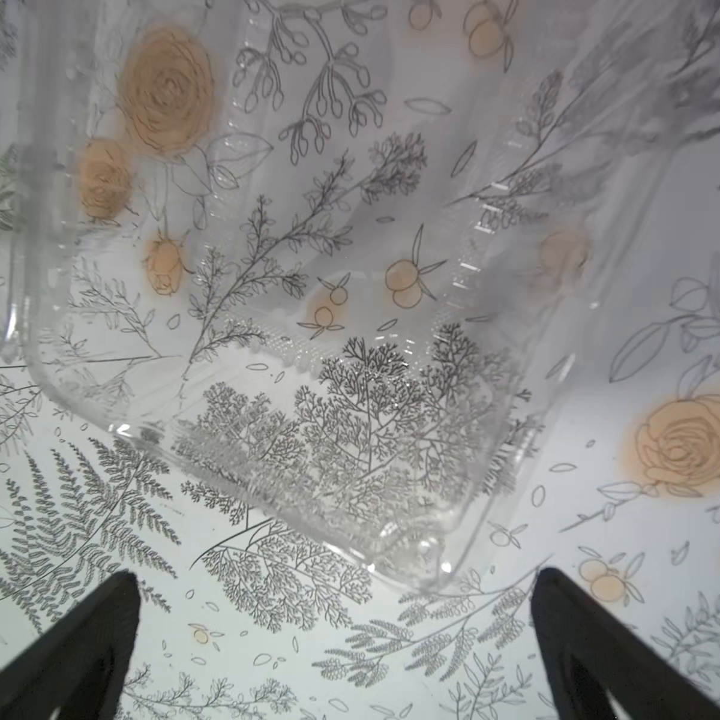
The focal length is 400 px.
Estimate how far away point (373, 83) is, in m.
0.126
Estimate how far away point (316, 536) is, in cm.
16.5
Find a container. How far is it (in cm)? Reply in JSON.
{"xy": [339, 198], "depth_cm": 13.6}
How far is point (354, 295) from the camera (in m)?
0.141
